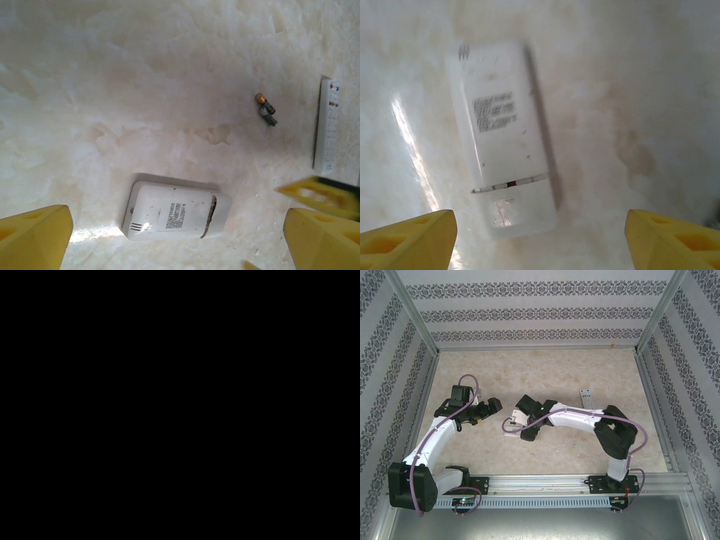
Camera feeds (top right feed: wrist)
The off-center distance of the shorter white remote located at column 503, row 135 from the gripper centerline is 0.9 inches left.
Moving straight along its axis, the tool tip reaches the level of the shorter white remote located at column 503, row 135 after 2.4 inches.
In the gripper's frame, the shorter white remote located at column 503, row 135's up/down displacement from the approach line is 0.4 inches up.
